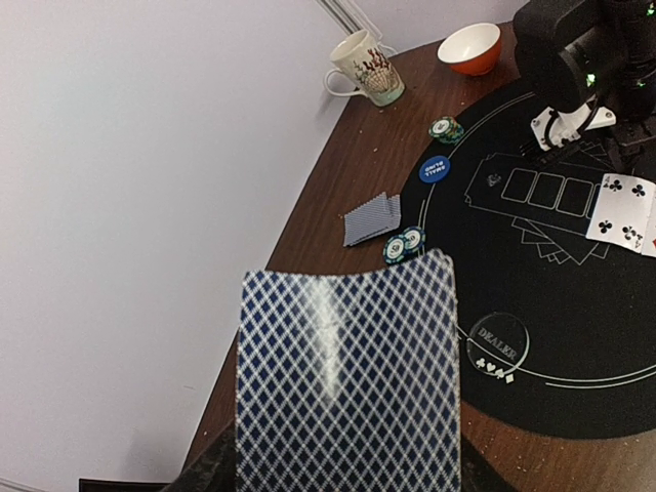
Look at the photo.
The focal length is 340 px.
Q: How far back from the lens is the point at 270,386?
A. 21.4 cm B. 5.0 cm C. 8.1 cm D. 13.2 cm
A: C. 8.1 cm
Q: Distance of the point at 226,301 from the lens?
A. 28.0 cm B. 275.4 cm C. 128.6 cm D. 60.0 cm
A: D. 60.0 cm
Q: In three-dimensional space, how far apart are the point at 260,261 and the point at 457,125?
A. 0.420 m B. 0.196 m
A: A. 0.420 m
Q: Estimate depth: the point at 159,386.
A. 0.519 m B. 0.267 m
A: A. 0.519 m
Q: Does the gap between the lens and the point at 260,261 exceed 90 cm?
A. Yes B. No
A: B. No
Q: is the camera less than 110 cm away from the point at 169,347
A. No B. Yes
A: B. Yes
